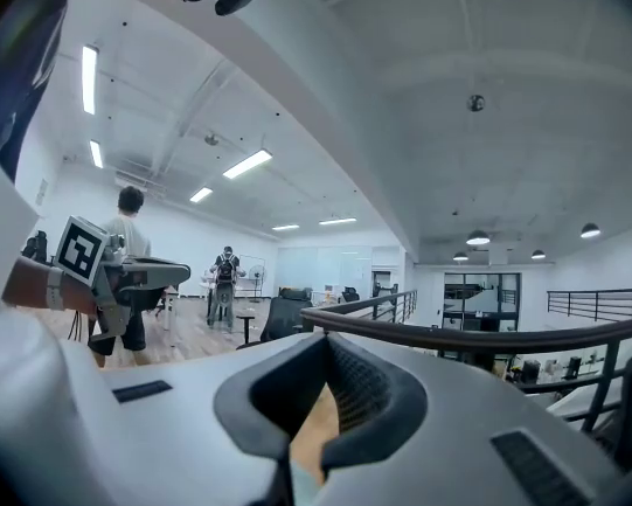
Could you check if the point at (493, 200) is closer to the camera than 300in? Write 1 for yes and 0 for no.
1
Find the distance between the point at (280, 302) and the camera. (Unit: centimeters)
216.4
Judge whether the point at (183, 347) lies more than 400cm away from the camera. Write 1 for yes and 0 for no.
0
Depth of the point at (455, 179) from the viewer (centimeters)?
287.0
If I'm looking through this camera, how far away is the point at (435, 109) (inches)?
65.2
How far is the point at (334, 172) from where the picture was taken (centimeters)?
372.2
